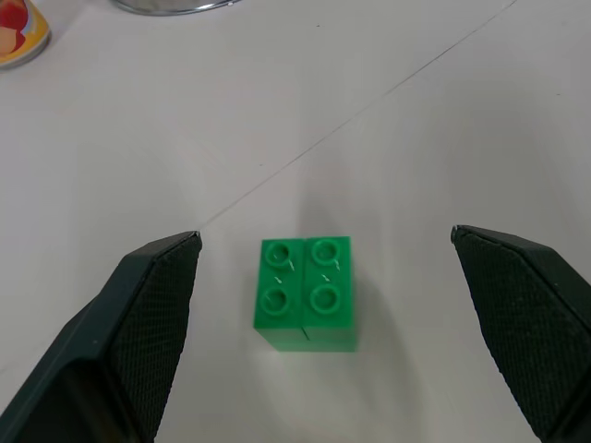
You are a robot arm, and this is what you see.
<question>If I'm looking through this camera, how far away is the cube? Reply in plain English.</question>
<answer>Approximately 0.117 meters.</answer>
<question>From where this photo was taken, how far away is point x=157, y=292? Reply in plain English.</question>
<answer>0.071 meters, roughly.</answer>
<question>Point x=464, y=232 is it farther from camera than point x=439, y=49? (Y/N)</question>
<answer>N</answer>
